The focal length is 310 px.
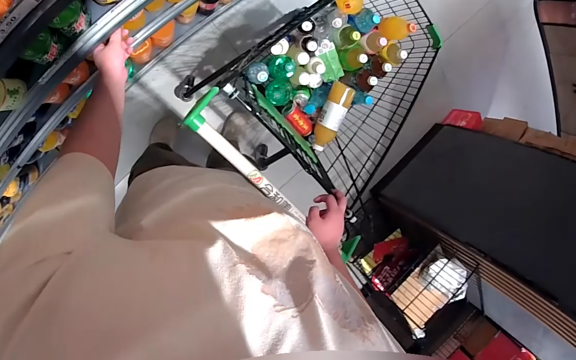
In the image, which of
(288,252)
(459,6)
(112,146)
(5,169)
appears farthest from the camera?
(459,6)

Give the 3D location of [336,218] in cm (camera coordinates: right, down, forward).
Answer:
(11.1, 8.7, 70.1)

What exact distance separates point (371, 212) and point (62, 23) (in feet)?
6.613

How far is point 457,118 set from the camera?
6.799 feet

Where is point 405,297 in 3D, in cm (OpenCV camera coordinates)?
(60.9, 57.5, 140.3)

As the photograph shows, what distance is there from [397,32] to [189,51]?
941mm

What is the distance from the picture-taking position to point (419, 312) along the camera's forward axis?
1.342 meters

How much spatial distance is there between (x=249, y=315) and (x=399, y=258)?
73.77 inches

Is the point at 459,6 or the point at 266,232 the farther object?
the point at 459,6

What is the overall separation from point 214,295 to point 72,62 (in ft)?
1.905

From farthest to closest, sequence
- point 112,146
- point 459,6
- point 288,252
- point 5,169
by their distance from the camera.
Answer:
point 459,6
point 5,169
point 112,146
point 288,252

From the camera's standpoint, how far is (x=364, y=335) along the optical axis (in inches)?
11.18

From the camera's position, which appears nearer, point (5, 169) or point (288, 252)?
point (288, 252)

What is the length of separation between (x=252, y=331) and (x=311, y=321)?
0.261ft

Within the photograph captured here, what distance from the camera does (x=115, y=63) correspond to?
0.500 metres

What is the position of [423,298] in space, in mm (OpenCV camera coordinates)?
(674, 554, 1330)

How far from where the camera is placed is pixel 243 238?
1.101ft

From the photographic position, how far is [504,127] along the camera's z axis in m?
1.954

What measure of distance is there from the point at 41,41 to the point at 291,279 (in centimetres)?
50.8

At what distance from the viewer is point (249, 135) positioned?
62.71 inches

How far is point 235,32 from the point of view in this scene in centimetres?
143.7

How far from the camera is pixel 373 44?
1.046 meters
